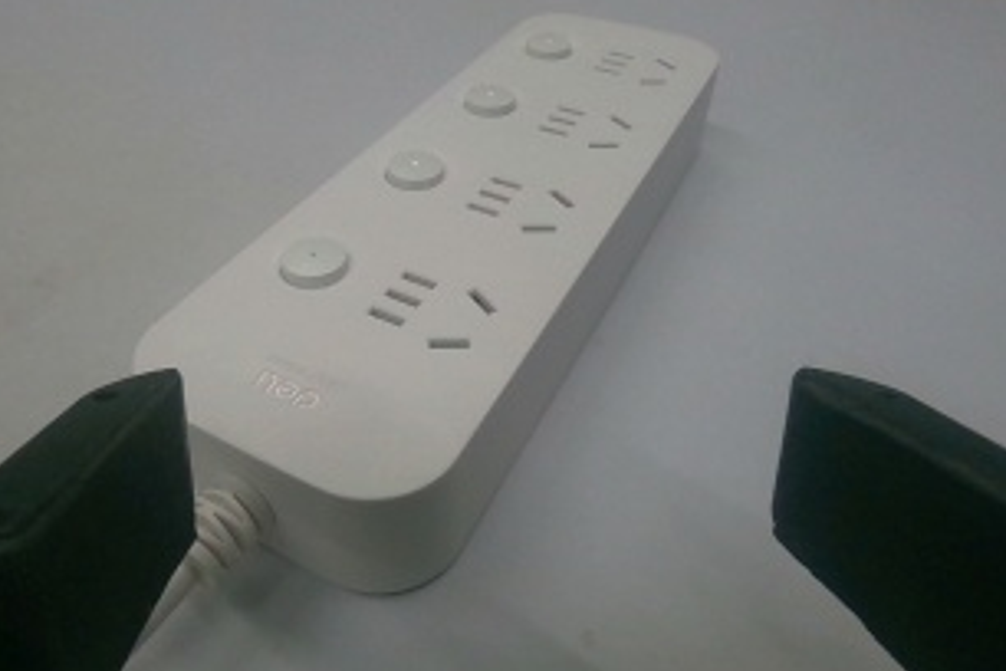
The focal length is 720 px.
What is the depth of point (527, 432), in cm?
15.6
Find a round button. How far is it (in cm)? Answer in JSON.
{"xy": [313, 264], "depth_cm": 14.8}
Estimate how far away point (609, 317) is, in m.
0.19
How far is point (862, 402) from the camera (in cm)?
8.2
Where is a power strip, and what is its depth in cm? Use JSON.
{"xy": [369, 350], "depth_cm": 13.3}
